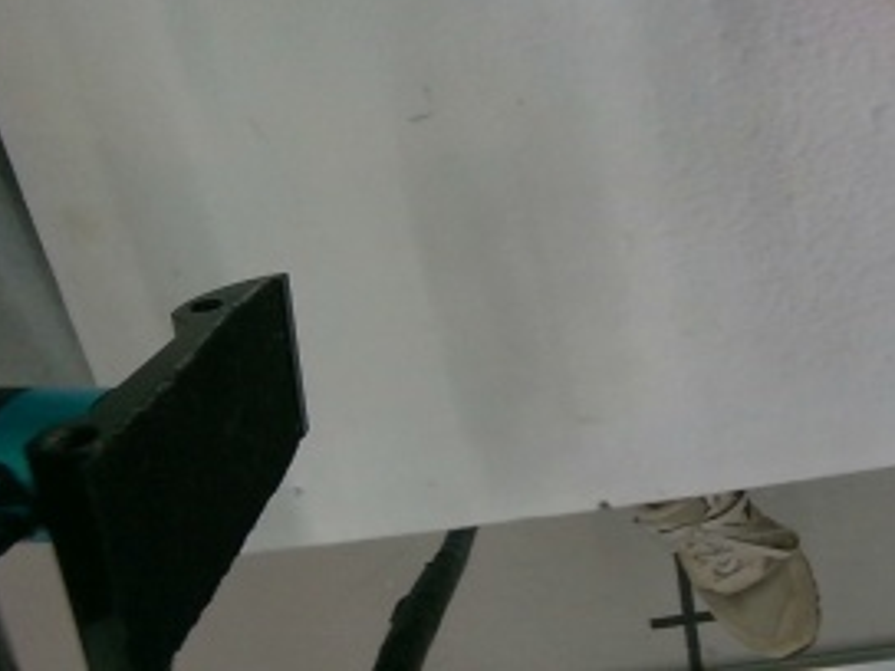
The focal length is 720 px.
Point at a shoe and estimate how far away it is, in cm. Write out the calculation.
Location: (728, 557)
Edge pixels: (699, 597), (787, 529)
Apparent size = √((787 − 699)² + (597 − 529)²) = 111 px
True size ≈ 9.9 cm
Distance from the camera = focal length × true size / apparent size = 720 × 9.9 / 111 = 64.2 cm
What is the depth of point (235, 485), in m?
0.082
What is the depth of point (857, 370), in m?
0.169
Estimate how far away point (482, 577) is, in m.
0.776
